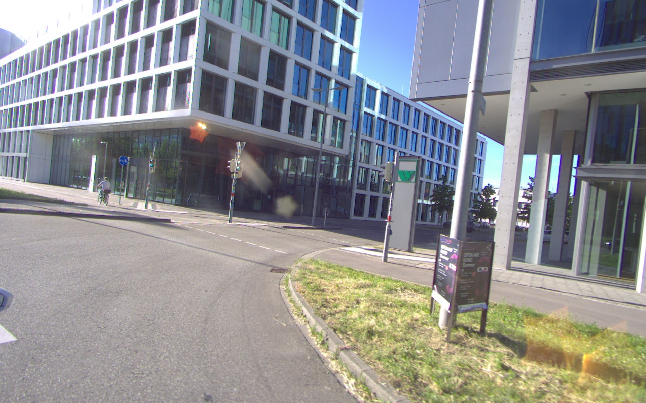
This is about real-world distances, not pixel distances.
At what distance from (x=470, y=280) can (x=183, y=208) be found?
2574cm

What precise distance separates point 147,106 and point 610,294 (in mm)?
30825

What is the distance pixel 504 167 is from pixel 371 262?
6.39m

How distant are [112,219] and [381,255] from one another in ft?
33.7

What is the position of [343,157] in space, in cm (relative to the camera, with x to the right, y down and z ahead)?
(200, -537, 3461)

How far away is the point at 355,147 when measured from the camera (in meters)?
42.8

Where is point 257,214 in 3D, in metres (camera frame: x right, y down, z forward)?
(-6.28, 0.39, 31.10)

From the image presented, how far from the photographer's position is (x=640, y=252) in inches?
459

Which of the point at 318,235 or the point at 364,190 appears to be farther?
the point at 364,190

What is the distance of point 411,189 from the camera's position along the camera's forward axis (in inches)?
573

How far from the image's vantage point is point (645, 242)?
34.0ft

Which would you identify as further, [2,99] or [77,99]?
[2,99]

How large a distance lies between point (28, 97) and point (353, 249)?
53795 millimetres

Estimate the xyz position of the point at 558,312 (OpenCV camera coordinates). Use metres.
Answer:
(4.83, 2.03, 6.86)

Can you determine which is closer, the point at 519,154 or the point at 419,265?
the point at 419,265

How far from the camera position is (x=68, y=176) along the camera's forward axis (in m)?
46.7

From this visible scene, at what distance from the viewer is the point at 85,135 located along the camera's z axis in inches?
1521

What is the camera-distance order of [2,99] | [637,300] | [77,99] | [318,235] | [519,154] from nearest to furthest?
[637,300]
[519,154]
[318,235]
[77,99]
[2,99]

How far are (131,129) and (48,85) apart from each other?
18388mm

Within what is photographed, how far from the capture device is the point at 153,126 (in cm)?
2855

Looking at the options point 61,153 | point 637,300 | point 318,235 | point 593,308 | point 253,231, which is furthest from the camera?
point 61,153

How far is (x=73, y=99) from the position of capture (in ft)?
116

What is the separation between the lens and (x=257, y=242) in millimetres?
11894
